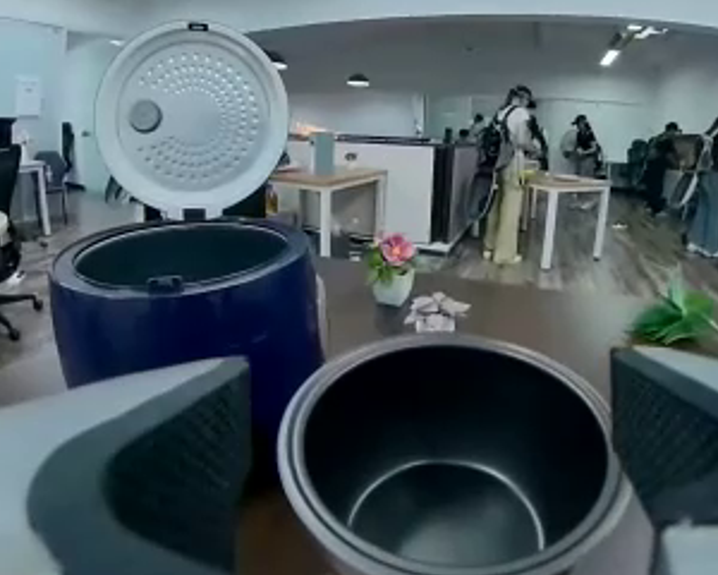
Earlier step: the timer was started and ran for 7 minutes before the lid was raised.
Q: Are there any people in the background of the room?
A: Yes, several people.
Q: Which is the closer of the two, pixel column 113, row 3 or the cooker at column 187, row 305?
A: the cooker at column 187, row 305
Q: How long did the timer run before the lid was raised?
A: 7 minutes
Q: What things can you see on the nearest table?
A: There is a dark blue rice cooker with its lid up, a dark-lined inner pot, a pink flower in a small white pot, a pale grey-white ornament and a green plant.
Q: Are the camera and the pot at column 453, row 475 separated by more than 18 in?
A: no
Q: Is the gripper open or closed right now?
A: It is open.
